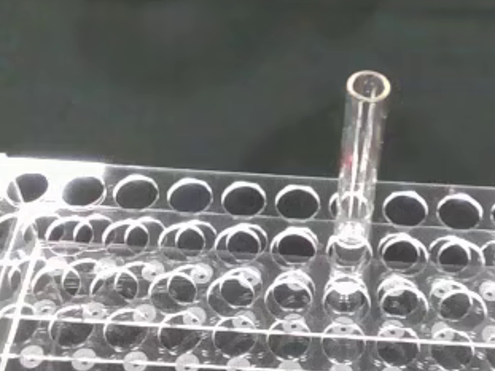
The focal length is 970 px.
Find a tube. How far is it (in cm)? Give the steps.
Location: (366, 85)
Endpoints: (340, 155), (380, 159)
Apparent size = sqrt((380 - 340)^2 + (159 - 155)^2) = 40 px
Real size ≈ 1.7 cm
Depth = focal length * real size / apparent size = 970 * 1.7 / 40 = 41.2 cm
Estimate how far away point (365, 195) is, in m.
0.423
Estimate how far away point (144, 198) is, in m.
0.474
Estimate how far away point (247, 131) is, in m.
0.546
